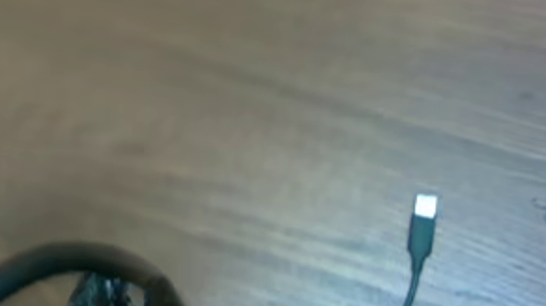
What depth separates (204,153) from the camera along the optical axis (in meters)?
0.477

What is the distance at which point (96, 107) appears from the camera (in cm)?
50.4

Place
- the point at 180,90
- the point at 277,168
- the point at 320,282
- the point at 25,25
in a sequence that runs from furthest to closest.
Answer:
the point at 25,25 → the point at 180,90 → the point at 277,168 → the point at 320,282

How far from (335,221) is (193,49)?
182mm

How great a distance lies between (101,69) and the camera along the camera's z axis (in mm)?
515

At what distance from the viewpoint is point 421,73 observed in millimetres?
477

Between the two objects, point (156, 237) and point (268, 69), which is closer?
point (156, 237)

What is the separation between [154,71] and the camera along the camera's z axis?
1.664 feet

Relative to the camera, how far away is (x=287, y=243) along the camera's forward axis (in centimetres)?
44.7

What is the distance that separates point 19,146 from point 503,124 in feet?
1.232

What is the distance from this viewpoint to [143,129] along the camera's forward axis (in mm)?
491

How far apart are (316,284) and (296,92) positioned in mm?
144

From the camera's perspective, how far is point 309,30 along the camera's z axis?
19.71 inches

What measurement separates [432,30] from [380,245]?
0.553 feet

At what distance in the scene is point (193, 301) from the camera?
1.448ft

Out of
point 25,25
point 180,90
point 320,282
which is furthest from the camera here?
point 25,25

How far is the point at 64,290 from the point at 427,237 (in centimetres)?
26.2

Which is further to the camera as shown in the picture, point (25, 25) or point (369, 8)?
point (25, 25)

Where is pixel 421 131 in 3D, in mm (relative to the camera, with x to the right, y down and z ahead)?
(102, -17, 462)

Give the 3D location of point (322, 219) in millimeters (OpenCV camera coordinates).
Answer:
(32, 45, 450)

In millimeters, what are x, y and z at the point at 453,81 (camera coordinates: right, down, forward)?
(126, -54, 472)

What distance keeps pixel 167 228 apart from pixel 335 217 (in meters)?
0.122

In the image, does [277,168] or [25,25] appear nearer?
[277,168]
